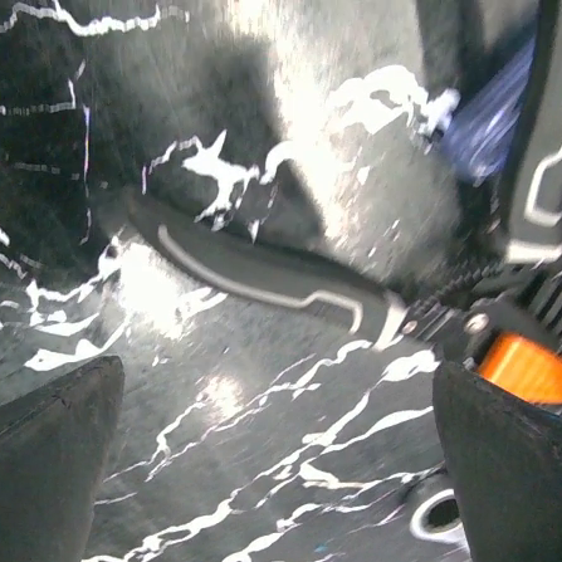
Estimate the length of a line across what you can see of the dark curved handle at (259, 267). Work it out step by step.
True span ≈ 1.7 cm
Edges: (248, 298), (267, 247)
Apparent span = √((267 − 248)² + (298 − 247)²) = 54 px
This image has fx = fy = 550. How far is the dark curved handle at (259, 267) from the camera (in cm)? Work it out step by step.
Distance = focal length × true span ÷ apparent span = 550 × 1.7 ÷ 54 = 17.3 cm
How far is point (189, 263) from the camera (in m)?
0.158
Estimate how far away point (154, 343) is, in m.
0.184
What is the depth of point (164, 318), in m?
0.180
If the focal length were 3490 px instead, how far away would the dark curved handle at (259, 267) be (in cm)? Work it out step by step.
Distance = focal length × true span ÷ apparent span = 3490 × 1.7 ÷ 54 = 109.9 cm
